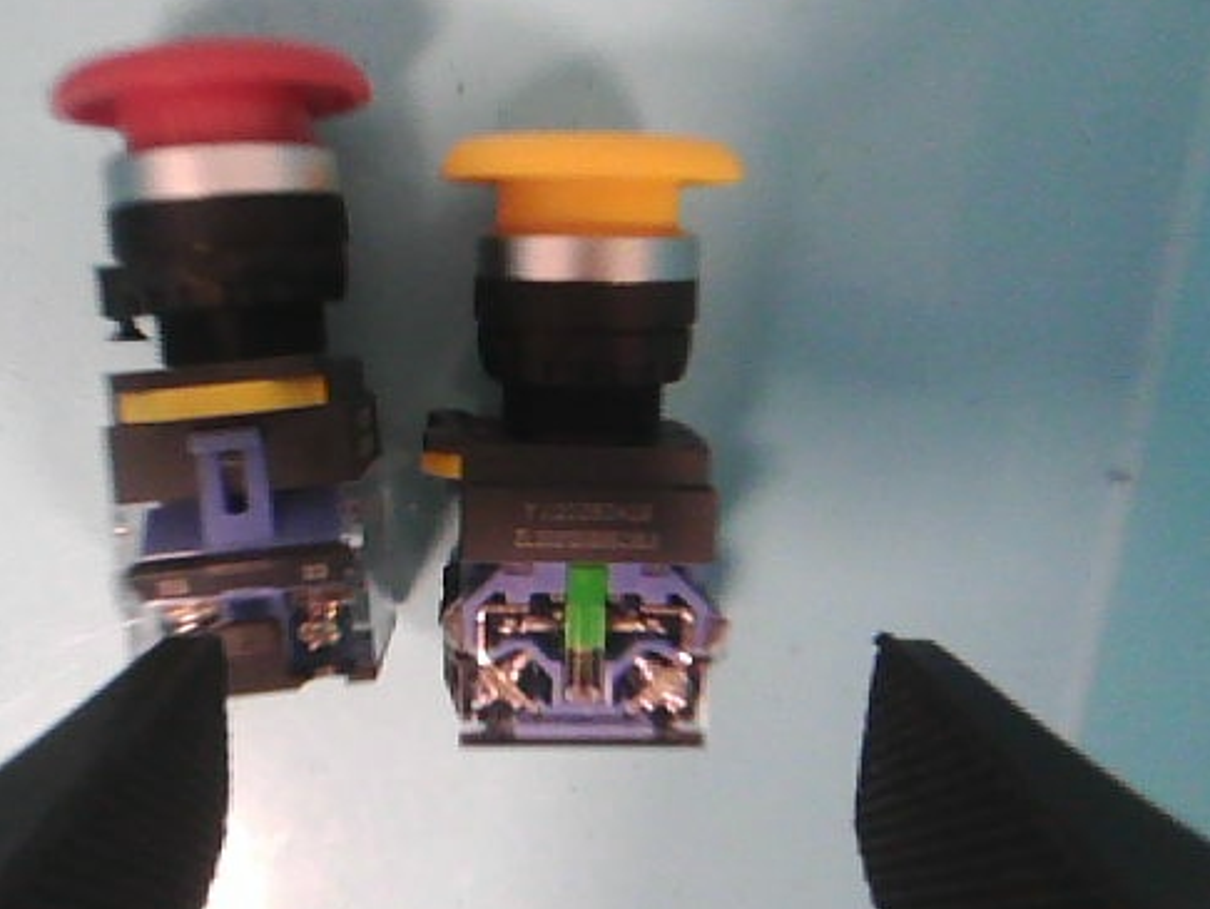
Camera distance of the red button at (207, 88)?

Around 0.15 m.

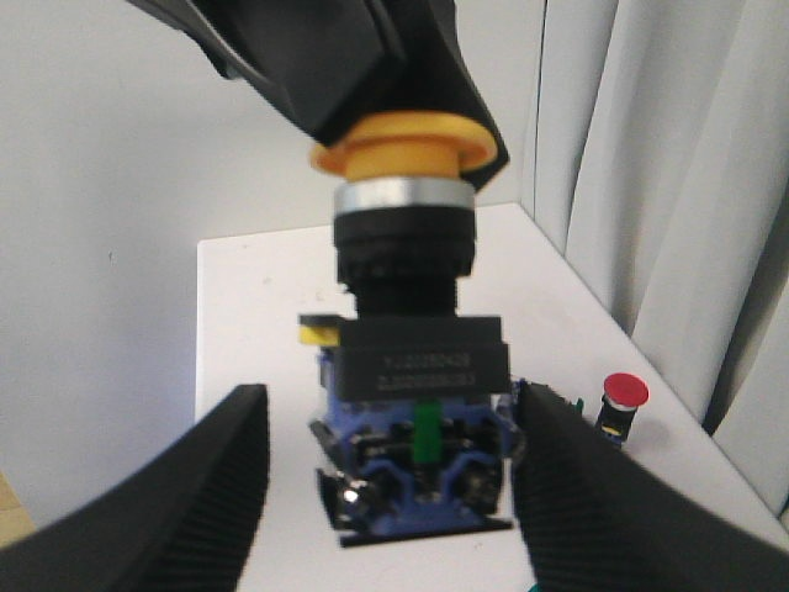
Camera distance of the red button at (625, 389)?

Around 0.55 m.

